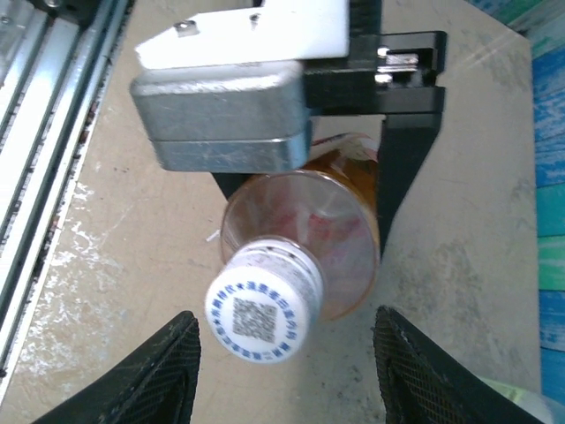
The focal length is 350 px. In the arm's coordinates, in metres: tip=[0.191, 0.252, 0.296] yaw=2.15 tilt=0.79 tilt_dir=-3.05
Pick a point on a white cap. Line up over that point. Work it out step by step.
White cap: pixel (263, 300)
Spot straight below the gripper: (288, 327)
Offset right in the image ≈ -0.009 m
Offset up in the image ≈ 0.008 m
Image right, in the arm's axes = (cos(yaw), sin(yaw)) = (cos(2.15), sin(2.15)) = (-0.547, 0.837)
Image up, in the arm's axes = (-sin(yaw), cos(yaw)) = (-0.837, -0.547)
Move = offset right × image right + offset up × image up = -0.009 × (-0.547, 0.837) + 0.008 × (-0.837, -0.547) = (-0.002, -0.012) m
Goal = tip + move = (0.191, 0.252) + (-0.002, -0.012) = (0.189, 0.240) m
Length of the move = √((-0.002)² + (-0.012)²) = 0.012 m
Already lined up (within 0.02 m)? 0.012 < 0.02, so yes
